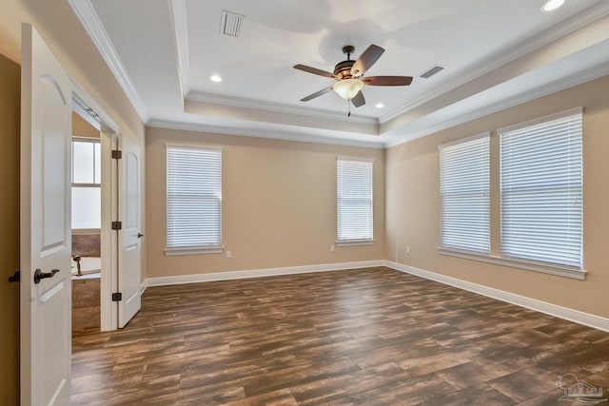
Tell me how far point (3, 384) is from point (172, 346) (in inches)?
55.0

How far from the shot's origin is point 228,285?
4691 millimetres

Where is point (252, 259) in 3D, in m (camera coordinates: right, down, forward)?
(-0.97, 1.05, 5.29)

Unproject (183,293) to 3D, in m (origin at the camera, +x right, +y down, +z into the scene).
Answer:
(-1.84, 1.37, 4.29)

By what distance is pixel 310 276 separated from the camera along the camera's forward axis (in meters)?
5.36

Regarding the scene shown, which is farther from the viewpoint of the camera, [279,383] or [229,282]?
[229,282]

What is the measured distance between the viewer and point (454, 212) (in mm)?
4734

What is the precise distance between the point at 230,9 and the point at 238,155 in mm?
2903

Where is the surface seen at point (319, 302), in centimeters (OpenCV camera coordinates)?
(20, 136, 387)

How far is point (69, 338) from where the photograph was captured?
184cm

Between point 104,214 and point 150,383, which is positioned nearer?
point 150,383

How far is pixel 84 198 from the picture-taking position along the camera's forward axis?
4297mm

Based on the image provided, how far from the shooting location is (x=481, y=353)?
252 centimetres

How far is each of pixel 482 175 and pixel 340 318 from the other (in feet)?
9.98

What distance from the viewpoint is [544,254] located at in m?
3.51

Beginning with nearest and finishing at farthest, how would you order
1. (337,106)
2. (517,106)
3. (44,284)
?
1. (44,284)
2. (517,106)
3. (337,106)

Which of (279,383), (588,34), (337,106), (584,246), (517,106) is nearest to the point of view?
(279,383)

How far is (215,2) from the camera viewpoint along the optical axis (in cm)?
241

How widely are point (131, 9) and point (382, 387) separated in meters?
3.35

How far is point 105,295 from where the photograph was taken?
3.00 meters

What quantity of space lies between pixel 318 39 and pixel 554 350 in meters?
3.72

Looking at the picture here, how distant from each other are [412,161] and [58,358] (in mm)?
5619

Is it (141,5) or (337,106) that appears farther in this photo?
(337,106)
